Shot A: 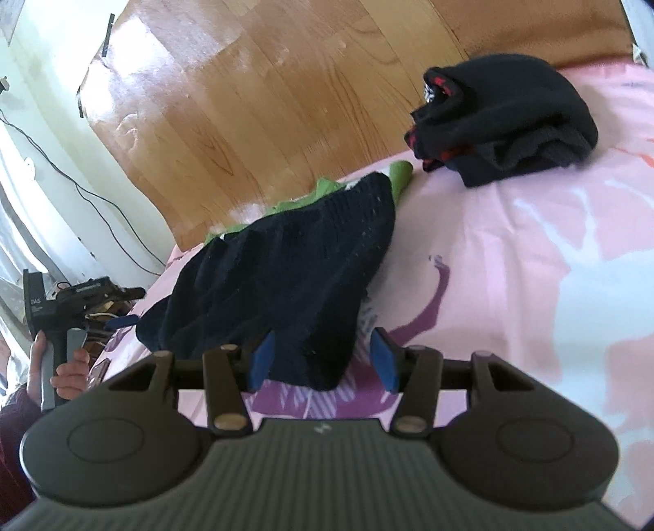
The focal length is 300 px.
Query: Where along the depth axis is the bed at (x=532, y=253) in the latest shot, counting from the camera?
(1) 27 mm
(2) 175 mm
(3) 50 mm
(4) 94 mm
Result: (2) 175 mm
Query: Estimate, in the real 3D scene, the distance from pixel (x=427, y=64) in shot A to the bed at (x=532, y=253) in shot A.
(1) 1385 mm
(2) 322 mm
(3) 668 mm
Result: (2) 322 mm
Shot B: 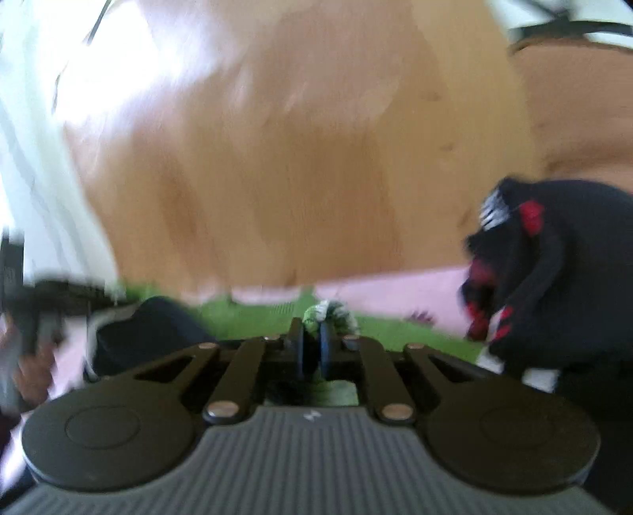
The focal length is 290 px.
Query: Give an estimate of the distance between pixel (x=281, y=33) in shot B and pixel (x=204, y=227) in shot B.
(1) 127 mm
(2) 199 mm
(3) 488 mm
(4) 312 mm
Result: (4) 312 mm
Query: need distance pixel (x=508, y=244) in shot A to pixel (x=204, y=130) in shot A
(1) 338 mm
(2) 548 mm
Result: (2) 548 mm
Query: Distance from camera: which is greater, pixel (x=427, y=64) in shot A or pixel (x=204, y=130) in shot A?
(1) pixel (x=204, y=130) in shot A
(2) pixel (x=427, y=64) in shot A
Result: (1) pixel (x=204, y=130) in shot A
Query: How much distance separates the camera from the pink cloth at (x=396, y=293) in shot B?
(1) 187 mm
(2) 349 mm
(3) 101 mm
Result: (2) 349 mm
